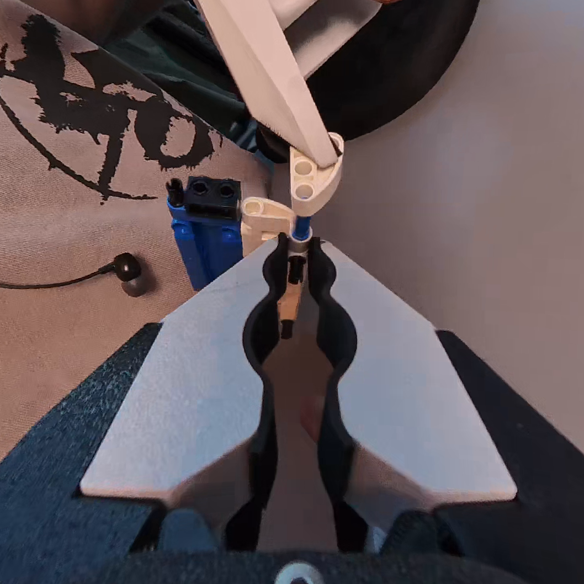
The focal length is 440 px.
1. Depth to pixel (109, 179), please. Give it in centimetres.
Approximately 25.1 centimetres.
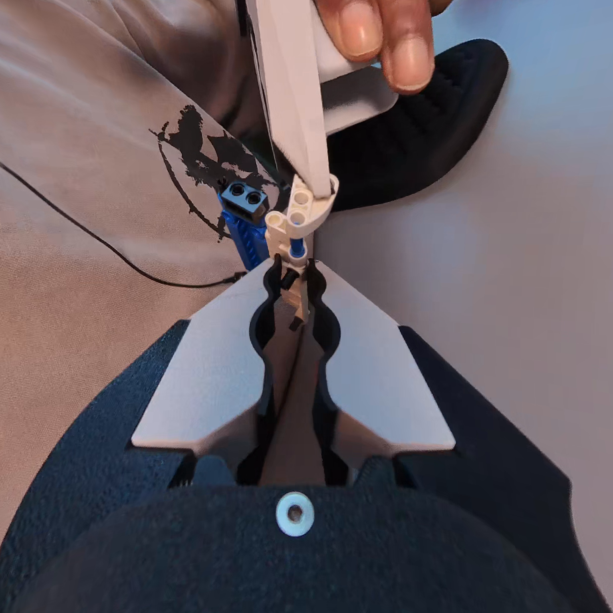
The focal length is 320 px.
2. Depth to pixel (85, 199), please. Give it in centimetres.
Approximately 19.9 centimetres.
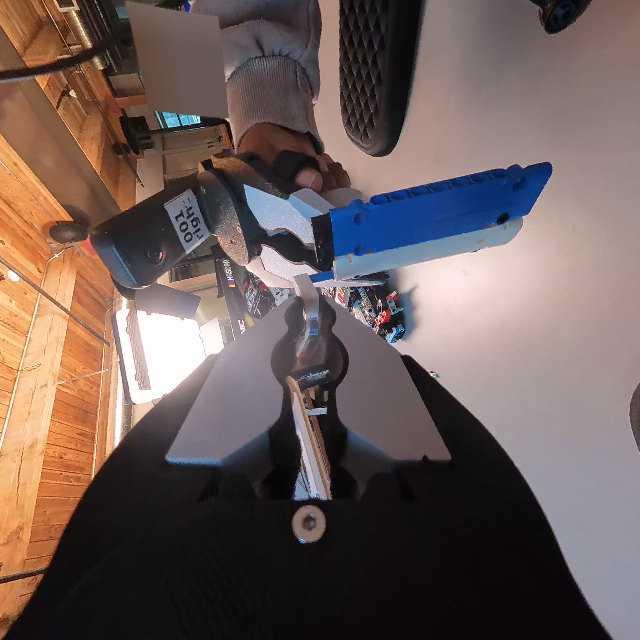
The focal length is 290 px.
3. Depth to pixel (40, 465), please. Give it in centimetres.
Approximately 248.9 centimetres.
